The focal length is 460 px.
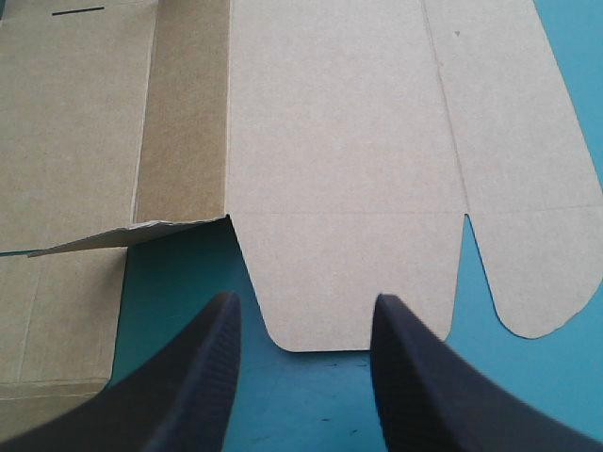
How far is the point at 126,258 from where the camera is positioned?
0.377 meters

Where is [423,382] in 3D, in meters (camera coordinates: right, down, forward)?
(0.021, 0.030, 0.080)

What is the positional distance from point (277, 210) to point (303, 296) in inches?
2.70

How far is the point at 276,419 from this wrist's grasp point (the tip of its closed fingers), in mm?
222

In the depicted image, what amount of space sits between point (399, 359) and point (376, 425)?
0.791ft

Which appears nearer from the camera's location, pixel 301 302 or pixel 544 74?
pixel 301 302

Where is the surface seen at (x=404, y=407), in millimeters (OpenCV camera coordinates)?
(20, 39, 91)

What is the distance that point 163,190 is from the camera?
0.390m

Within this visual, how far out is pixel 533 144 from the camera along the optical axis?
0.378m

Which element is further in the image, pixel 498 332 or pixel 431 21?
pixel 431 21

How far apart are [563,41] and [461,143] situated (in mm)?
144

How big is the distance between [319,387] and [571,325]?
176mm

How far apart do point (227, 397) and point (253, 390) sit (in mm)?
231

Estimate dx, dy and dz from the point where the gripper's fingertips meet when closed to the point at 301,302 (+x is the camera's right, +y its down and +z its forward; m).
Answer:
(-0.001, 0.035, 0.197)

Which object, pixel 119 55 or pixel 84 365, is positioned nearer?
pixel 84 365

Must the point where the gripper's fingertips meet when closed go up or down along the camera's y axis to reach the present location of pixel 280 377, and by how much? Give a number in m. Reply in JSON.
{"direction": "down", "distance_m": 0.088}

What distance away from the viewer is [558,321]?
0.319 m

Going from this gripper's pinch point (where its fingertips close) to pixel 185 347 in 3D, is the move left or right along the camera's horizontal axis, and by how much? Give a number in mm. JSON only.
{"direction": "left", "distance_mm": 23}

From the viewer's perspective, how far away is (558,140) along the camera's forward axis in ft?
1.238

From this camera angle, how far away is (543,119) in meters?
0.387

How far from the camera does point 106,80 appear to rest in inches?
18.30

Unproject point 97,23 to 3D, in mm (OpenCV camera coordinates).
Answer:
(-217, -194, 502)

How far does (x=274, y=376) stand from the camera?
325 mm

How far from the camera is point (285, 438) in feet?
1.011

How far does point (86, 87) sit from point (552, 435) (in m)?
0.493
